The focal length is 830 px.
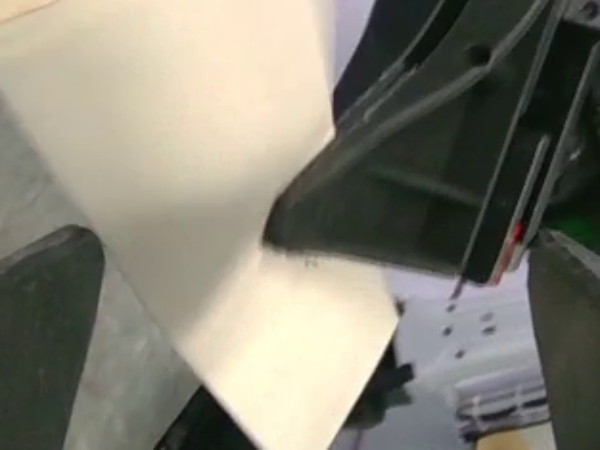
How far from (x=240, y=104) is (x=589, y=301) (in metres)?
0.083

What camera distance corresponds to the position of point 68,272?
13.6cm

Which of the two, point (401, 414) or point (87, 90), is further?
point (401, 414)

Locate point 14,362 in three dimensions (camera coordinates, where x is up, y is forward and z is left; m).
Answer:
(-0.018, 0.117, 0.039)

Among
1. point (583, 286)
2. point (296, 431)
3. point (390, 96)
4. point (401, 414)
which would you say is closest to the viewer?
point (583, 286)

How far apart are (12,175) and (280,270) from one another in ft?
1.390

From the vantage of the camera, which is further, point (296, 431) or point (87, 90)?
point (296, 431)

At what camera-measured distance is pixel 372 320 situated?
0.260m

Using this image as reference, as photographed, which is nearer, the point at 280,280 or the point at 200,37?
the point at 200,37

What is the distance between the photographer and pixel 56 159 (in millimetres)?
138

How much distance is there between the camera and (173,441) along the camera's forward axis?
2.027 feet

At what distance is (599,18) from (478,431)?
798mm

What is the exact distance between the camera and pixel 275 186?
19.2 cm

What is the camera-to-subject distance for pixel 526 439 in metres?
1.044

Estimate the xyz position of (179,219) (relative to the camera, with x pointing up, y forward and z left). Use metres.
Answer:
(0.001, 0.166, 0.024)

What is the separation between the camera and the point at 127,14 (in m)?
0.132

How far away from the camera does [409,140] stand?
0.736 feet

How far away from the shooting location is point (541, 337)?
0.140 m

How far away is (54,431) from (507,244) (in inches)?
6.04

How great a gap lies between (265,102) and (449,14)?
0.094m

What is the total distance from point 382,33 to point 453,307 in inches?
15.71

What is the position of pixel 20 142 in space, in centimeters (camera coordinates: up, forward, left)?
(6.0, 59.8, 19.9)

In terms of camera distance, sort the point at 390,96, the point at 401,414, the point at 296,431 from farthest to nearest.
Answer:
the point at 401,414
the point at 296,431
the point at 390,96
